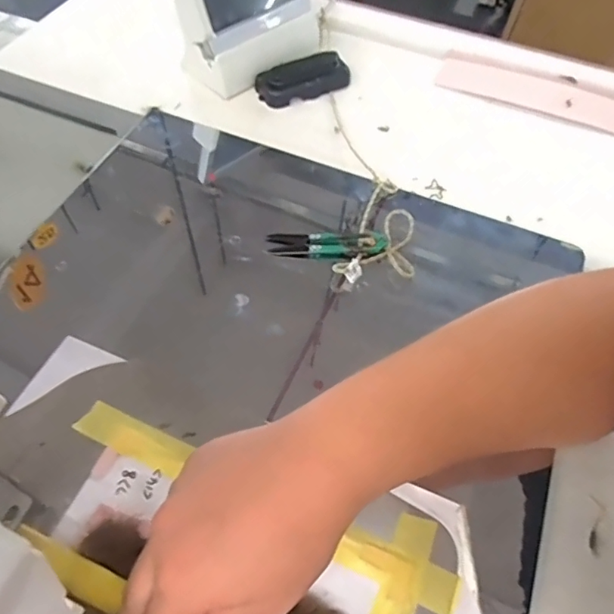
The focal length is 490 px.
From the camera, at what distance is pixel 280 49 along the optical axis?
0.56 meters

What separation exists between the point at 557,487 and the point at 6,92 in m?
0.66

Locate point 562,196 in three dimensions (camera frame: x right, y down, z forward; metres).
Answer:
(0.257, -0.110, 0.491)

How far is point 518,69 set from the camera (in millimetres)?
613

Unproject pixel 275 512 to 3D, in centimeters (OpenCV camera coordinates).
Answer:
(-1.5, 9.6, 22.9)

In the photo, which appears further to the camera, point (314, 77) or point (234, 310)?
point (314, 77)

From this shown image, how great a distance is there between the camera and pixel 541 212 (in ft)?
1.58

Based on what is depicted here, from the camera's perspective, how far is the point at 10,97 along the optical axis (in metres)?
0.54

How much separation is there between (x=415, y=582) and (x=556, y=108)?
0.53 meters

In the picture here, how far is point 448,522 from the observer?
1.042ft

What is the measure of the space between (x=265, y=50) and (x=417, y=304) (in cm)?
35.2

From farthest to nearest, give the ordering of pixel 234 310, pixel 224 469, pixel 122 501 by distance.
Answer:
pixel 234 310, pixel 122 501, pixel 224 469

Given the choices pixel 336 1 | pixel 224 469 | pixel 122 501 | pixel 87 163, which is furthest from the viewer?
pixel 336 1

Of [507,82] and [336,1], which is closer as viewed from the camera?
[507,82]

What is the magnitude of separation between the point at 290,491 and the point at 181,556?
0.06 meters

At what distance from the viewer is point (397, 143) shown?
0.53 metres

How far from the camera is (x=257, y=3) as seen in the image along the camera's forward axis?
0.53 m

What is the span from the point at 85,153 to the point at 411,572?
472mm

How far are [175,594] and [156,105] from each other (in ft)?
1.64

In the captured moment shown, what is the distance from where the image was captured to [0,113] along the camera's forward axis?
51.8 centimetres

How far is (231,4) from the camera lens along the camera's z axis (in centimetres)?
51.9

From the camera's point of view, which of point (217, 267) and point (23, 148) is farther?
point (23, 148)

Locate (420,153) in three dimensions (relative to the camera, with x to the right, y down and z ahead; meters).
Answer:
(0.121, -0.164, 0.520)
